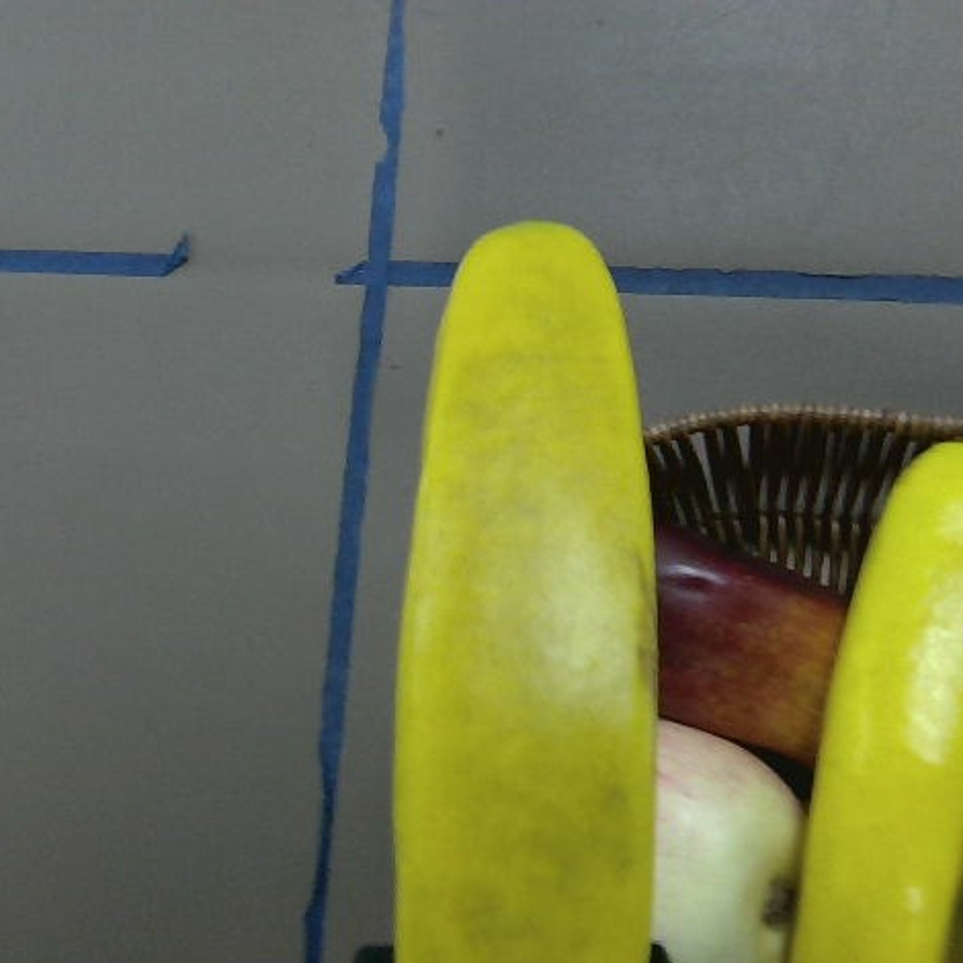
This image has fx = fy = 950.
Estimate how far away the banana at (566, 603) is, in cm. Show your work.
Real size ~ 3.5 cm
Edge pixels: (404, 603), (654, 603)
Size in pixels = 654 - 404 = 250 px
Depth = focal length * real size / size in pixels = 950 * 3.5 / 250 = 13.3 cm
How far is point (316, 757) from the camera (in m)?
0.377
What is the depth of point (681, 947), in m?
0.262
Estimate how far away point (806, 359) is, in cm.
34.4
